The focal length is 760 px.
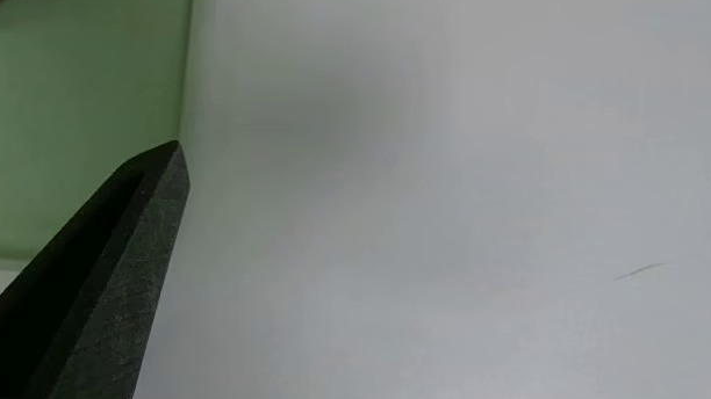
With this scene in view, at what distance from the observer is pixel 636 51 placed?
0.33 m

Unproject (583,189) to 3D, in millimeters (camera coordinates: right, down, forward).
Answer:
(100, -4, 323)

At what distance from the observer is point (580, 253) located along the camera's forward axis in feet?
1.05

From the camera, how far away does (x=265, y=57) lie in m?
0.32

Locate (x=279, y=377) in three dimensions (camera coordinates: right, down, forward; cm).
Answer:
(-3.1, 7.3, 31.3)

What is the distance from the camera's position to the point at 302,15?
0.33 m

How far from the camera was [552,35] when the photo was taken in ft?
1.08

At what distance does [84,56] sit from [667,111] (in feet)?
0.82

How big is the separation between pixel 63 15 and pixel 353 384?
0.20m

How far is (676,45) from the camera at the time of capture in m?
0.33

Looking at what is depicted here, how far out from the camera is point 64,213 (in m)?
0.31

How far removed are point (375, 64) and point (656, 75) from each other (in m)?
0.13

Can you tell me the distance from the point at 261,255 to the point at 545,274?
120 mm

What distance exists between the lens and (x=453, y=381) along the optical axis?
31.5cm

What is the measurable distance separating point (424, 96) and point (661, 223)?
0.12 metres

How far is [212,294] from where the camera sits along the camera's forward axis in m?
0.32

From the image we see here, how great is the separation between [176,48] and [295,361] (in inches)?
5.51

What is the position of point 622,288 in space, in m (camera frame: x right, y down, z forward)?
(0.116, 0.039, 0.320)
